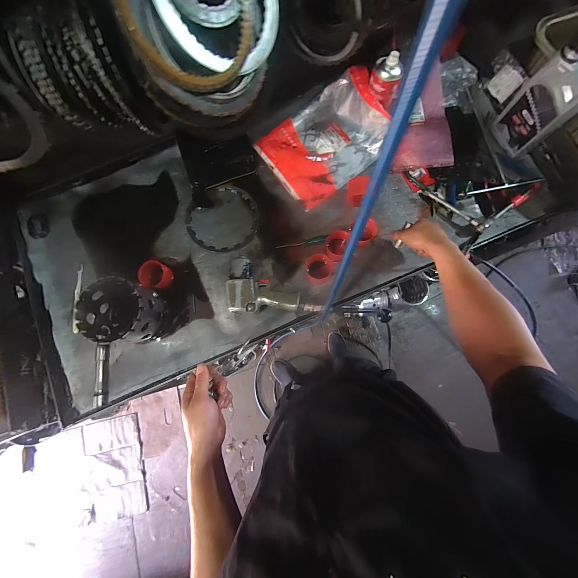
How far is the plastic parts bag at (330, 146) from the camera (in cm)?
69.7
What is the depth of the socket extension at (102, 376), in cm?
65.3
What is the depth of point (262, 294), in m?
0.60
